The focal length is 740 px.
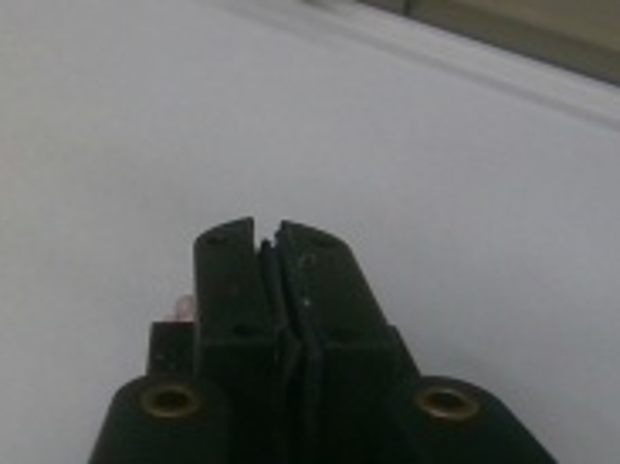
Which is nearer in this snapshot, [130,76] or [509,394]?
[509,394]

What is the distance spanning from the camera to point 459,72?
0.650 feet

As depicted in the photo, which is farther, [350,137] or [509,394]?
[350,137]

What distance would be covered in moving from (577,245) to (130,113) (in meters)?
0.112

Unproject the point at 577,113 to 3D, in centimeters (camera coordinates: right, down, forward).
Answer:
(6.4, -2.9, 19.1)

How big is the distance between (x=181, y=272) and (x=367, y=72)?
7.4cm

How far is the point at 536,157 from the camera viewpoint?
0.185 metres

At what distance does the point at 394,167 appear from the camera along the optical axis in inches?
7.20

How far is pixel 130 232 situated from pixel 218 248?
0.082 meters

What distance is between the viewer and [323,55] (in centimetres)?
20.1

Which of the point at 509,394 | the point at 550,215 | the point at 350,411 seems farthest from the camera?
the point at 550,215

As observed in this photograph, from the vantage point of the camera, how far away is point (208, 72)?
7.80 inches

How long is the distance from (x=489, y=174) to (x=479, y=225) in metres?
0.014

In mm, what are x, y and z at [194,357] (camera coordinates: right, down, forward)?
(-13, 14, 79)

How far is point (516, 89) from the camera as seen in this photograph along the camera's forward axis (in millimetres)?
195

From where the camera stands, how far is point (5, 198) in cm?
17.7

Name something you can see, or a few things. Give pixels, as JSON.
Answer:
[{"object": "ring", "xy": [181, 303]}]

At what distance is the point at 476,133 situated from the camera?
188 mm
